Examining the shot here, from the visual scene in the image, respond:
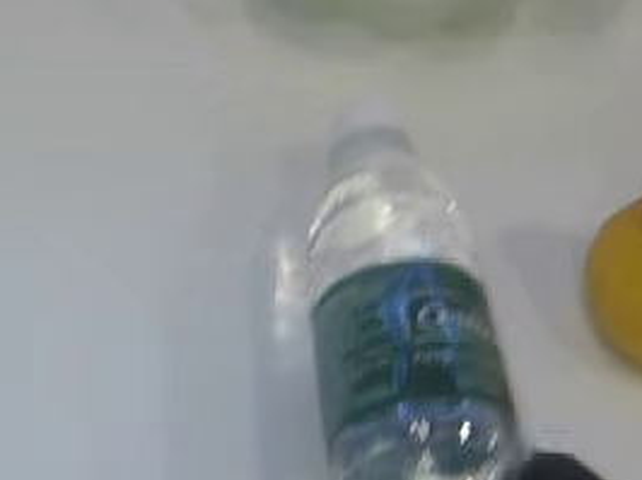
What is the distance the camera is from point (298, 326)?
440mm

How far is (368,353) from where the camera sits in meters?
0.371

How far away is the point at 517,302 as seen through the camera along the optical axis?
0.460 metres

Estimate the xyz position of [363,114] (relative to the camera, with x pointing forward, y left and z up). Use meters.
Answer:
(0.461, -0.016, 0.048)

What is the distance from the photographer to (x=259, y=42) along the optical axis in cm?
54.1

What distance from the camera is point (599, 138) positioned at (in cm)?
52.4

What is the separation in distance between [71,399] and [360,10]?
0.229 meters

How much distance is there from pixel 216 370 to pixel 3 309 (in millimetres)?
82

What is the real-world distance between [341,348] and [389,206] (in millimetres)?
60

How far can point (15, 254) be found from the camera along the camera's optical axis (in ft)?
1.460

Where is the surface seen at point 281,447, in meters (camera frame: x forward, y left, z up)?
(0.405, 0.014, -0.071)

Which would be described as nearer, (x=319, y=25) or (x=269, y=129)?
(x=269, y=129)

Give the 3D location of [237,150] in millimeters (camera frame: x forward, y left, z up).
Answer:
(495, 35, 37)

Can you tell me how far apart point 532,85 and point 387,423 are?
0.771 feet

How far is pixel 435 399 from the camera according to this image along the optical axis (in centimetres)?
35.6

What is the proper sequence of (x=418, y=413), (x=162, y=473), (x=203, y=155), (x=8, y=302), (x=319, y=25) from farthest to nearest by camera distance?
(x=319, y=25) → (x=203, y=155) → (x=8, y=302) → (x=162, y=473) → (x=418, y=413)

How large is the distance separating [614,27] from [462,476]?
0.299 m

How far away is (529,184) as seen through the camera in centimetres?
50.1

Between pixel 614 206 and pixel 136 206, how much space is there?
0.193 meters

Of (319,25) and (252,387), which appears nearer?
(252,387)

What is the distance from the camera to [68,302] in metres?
0.433

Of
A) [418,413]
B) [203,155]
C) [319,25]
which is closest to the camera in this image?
[418,413]

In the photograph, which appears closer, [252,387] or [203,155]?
[252,387]
